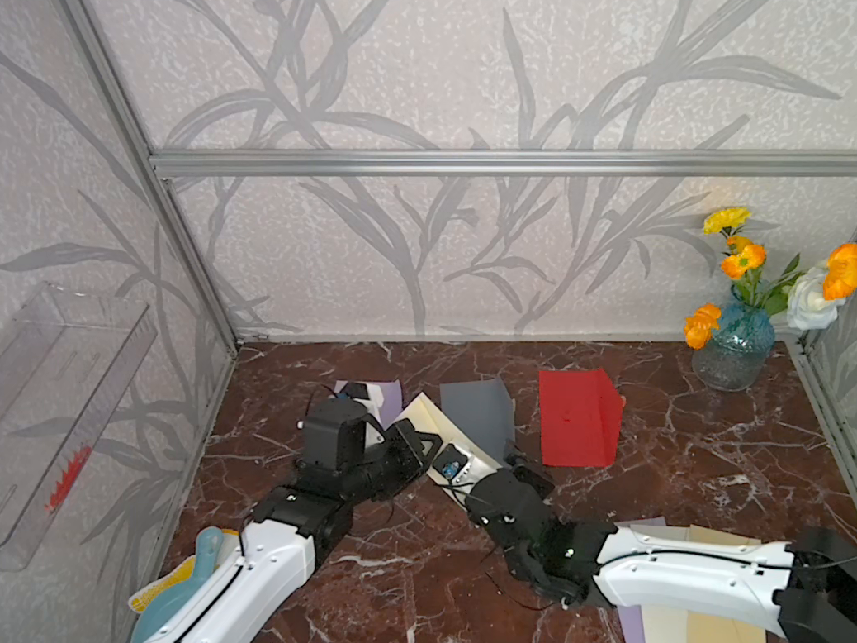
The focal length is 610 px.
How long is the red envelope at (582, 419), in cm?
21.2
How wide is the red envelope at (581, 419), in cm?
14.7
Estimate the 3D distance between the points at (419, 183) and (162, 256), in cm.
45.9
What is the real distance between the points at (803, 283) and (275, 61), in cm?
79.8
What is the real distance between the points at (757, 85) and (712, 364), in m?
0.461
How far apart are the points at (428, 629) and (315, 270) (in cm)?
67.7
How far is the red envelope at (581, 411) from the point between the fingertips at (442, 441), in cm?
37.9
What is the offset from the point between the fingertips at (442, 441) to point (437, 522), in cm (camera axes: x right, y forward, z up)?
-2.2, 15.3, -14.2
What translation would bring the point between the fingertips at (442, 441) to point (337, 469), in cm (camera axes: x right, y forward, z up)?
-9.2, -19.9, -1.3
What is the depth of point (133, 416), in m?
0.965
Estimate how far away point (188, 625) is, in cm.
46.5
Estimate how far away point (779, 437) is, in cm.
108.7
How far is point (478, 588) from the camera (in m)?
0.908
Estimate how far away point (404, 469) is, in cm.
73.2
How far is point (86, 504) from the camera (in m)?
0.854
